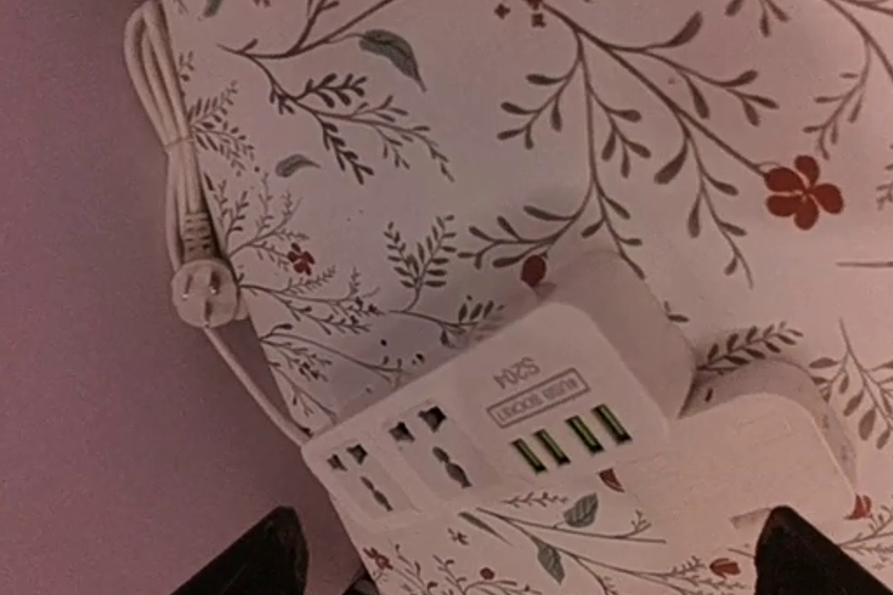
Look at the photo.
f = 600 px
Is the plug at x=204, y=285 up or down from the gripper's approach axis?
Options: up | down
down

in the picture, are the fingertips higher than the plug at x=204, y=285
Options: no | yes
no

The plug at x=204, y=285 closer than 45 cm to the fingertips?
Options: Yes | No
Yes

